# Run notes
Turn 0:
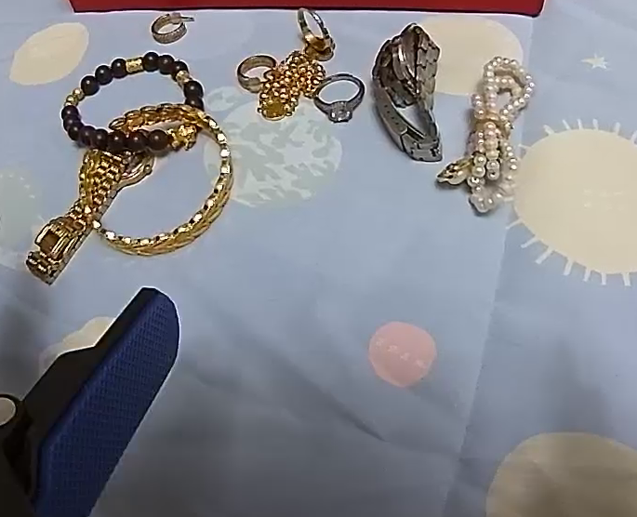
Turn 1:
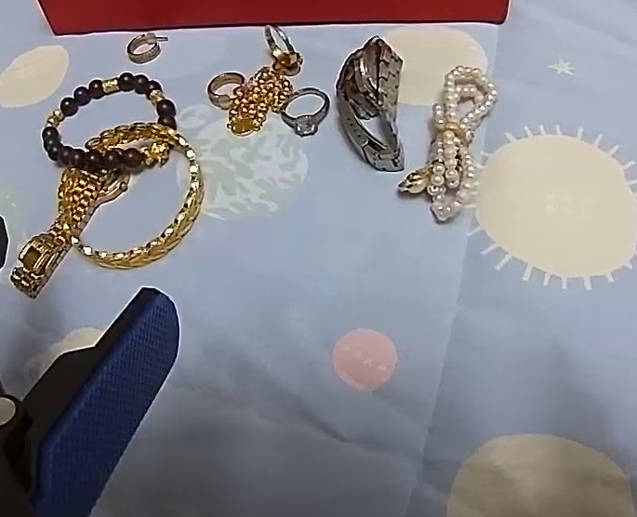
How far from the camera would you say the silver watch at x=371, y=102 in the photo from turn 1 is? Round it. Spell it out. twenty-one centimetres
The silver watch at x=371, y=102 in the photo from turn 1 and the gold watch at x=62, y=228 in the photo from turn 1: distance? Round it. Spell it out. thirteen centimetres
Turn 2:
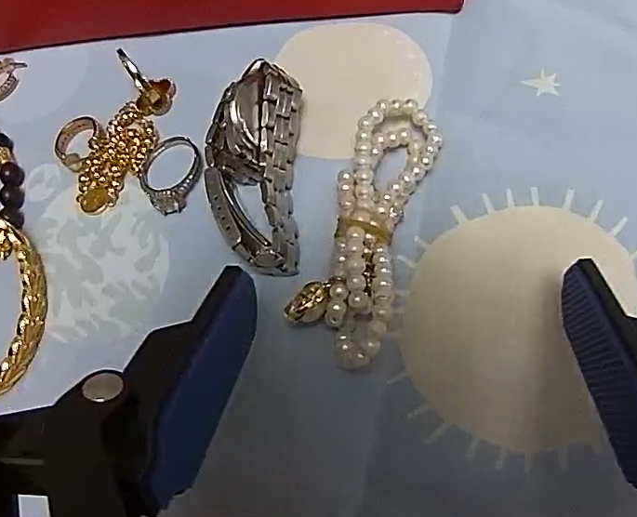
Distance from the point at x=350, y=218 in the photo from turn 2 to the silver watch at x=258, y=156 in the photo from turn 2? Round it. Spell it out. three centimetres
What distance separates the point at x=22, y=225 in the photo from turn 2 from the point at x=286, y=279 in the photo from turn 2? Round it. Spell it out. nine centimetres
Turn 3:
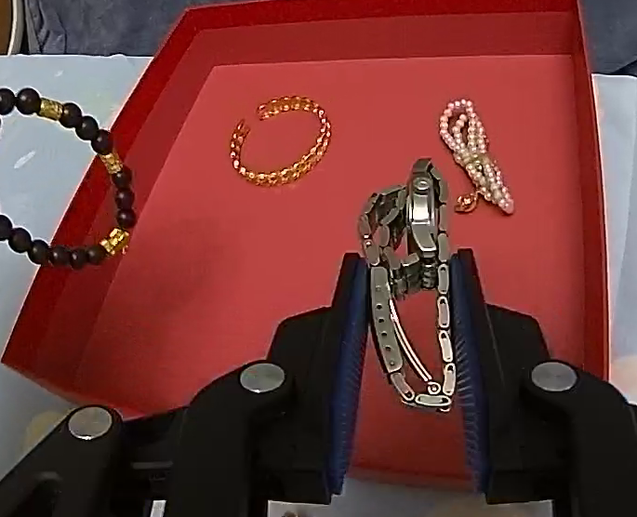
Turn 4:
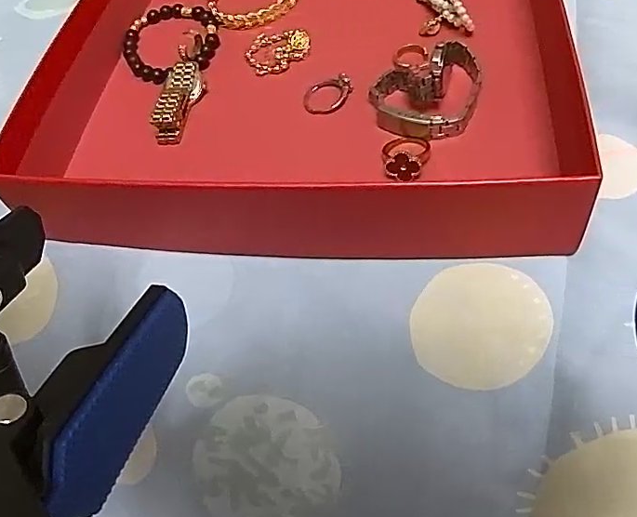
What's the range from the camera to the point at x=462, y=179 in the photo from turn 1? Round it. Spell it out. nineteen centimetres
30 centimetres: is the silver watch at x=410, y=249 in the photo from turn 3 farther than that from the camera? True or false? false
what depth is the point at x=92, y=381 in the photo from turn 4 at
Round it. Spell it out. eight centimetres
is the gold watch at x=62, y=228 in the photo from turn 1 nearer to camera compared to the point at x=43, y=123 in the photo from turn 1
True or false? true
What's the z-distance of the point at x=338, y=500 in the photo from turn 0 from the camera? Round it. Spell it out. fifteen centimetres
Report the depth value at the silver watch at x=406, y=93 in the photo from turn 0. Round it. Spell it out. twenty-one centimetres
